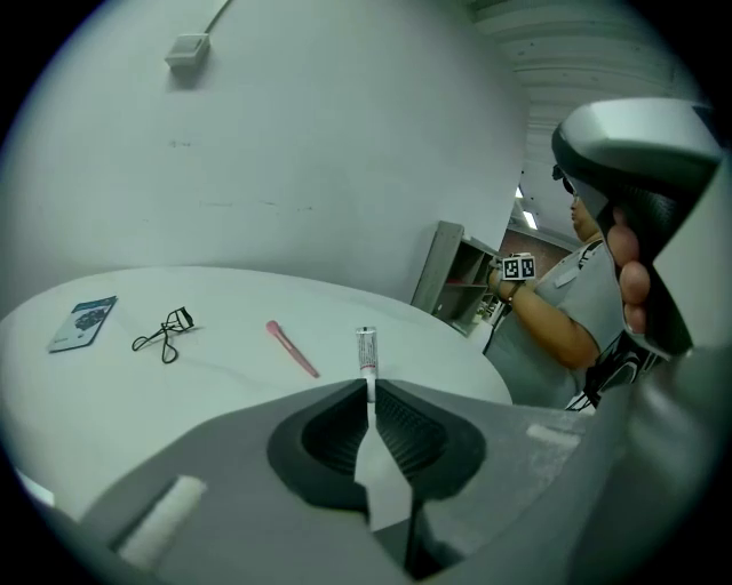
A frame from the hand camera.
Query: What is the distance between the camera and point x=223, y=343?
Result: About 18.4 cm.
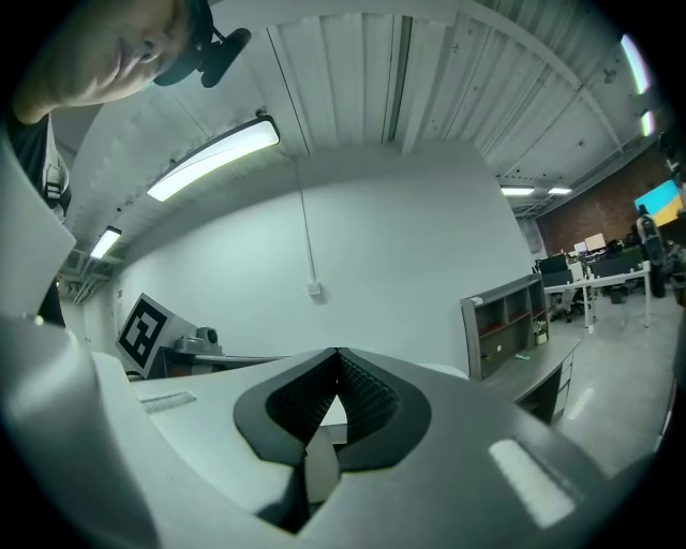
Query: What is the distance between the camera and point x=342, y=394?
Result: About 9.5 cm.
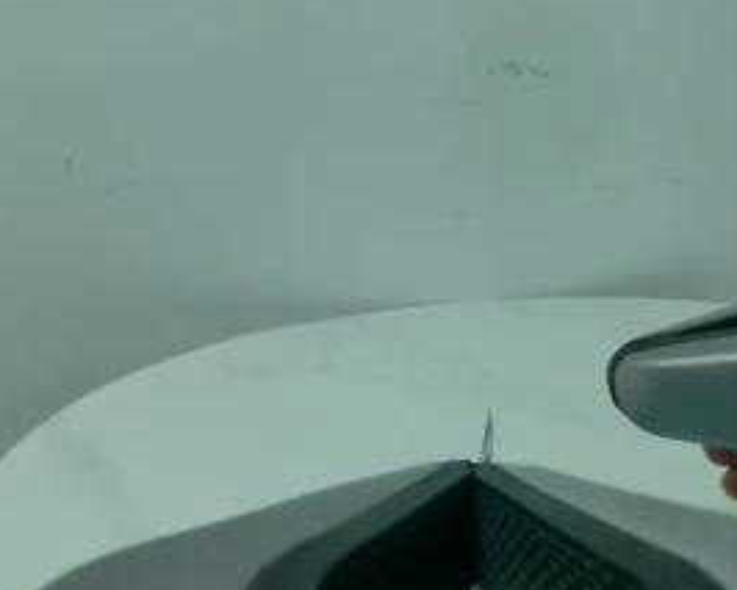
Query: What is the distance between the camera and point x=408, y=350?
Result: About 46.3 cm.
